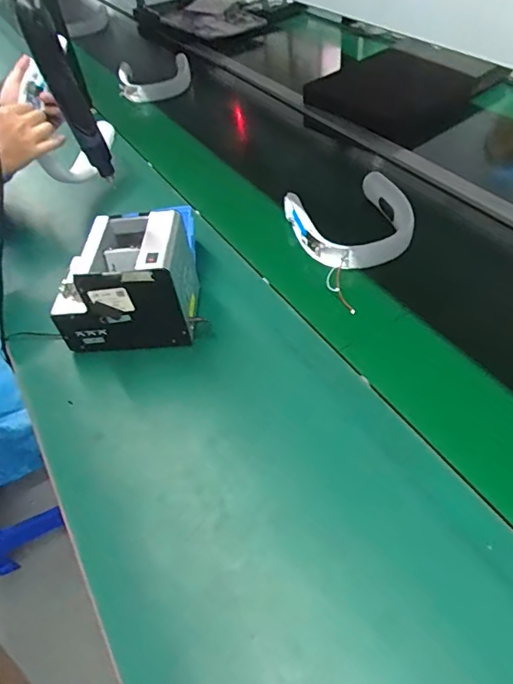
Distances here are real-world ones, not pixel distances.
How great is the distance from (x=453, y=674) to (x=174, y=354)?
0.48 metres

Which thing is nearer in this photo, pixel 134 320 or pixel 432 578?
pixel 432 578

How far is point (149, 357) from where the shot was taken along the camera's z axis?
70.0 centimetres

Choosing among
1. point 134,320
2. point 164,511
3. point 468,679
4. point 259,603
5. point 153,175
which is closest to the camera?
point 468,679

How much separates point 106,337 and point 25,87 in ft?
1.62

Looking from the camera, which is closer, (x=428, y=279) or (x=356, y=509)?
(x=356, y=509)

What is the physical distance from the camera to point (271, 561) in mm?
506

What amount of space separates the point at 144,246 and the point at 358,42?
1.49 m

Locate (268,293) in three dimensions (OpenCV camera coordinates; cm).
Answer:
(1.8, -7.4, 76.0)

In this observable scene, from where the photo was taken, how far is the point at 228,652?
44.9 cm

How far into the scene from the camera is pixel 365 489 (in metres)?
0.58

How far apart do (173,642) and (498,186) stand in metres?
1.90

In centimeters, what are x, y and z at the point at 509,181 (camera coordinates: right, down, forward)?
(93.5, -59.1, 182.7)

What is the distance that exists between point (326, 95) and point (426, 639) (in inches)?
59.51

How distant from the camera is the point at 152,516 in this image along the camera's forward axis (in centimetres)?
54.5

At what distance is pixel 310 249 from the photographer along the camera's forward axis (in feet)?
2.75

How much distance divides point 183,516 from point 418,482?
266 mm

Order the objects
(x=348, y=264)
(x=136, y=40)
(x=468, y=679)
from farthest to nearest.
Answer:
(x=136, y=40), (x=348, y=264), (x=468, y=679)

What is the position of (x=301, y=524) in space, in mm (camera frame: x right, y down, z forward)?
(49, 197, 536)

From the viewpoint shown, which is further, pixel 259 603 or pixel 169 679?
pixel 259 603

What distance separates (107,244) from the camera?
67.3 centimetres

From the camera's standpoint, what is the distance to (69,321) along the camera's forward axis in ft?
2.21

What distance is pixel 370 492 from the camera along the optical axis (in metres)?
0.57
